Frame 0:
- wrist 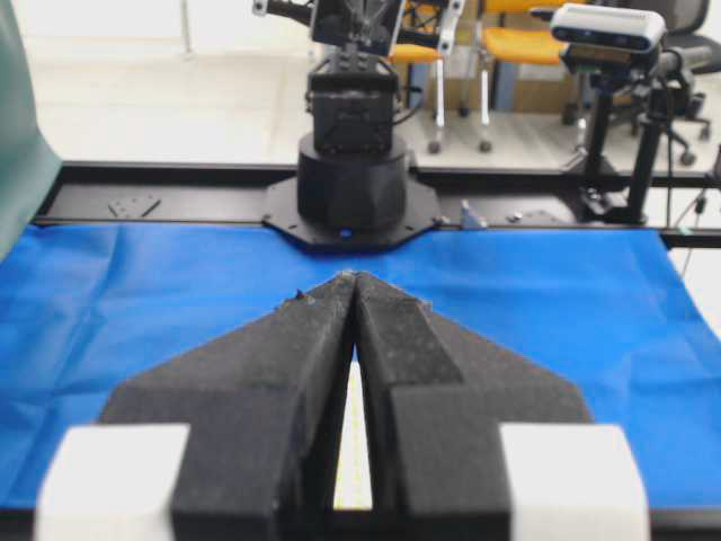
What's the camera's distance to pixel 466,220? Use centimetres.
around 76.8 cm
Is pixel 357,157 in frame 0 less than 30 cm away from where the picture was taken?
no
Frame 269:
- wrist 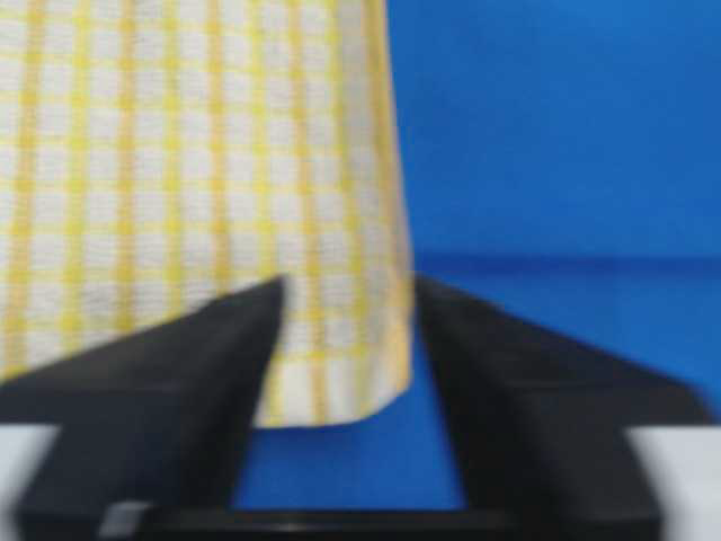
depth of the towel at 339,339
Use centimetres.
around 21.5 cm
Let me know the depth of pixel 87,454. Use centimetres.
around 7.1 cm
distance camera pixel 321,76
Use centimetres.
around 23.8 cm
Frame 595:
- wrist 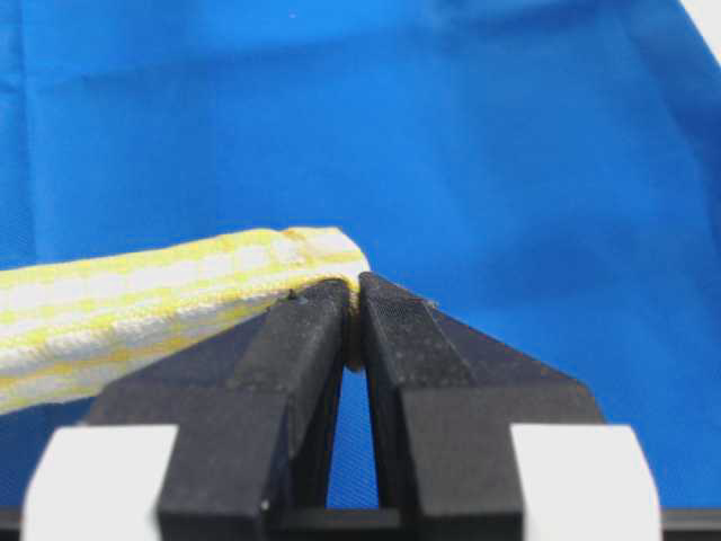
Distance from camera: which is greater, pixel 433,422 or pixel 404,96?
pixel 404,96
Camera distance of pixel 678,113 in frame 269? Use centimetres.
around 27.3 cm
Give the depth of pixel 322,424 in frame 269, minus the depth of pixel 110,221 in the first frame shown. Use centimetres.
-56.2 cm
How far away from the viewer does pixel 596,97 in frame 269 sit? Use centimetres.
around 26.6 cm
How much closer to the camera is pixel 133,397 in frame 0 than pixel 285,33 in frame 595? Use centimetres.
23.9 cm
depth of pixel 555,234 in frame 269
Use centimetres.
around 24.5 cm
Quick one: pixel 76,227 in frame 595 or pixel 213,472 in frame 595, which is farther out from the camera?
pixel 76,227 in frame 595
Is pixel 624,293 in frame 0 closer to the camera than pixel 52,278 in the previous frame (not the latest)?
no
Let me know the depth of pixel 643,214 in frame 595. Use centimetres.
around 28.2 cm
